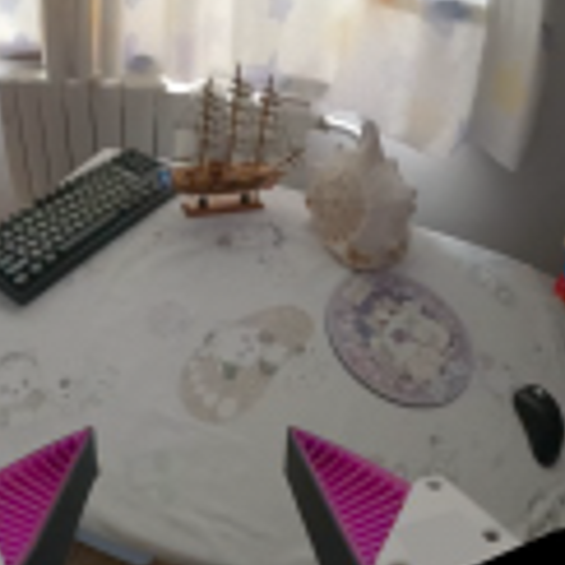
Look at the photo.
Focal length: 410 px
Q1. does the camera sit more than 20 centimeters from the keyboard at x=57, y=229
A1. yes

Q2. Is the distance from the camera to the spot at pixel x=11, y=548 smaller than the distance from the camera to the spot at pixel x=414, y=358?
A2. yes

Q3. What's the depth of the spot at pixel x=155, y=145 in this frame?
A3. 87.9 centimeters

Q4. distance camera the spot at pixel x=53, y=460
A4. 10.7 centimeters

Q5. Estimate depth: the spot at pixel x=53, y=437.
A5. 31.6 centimeters

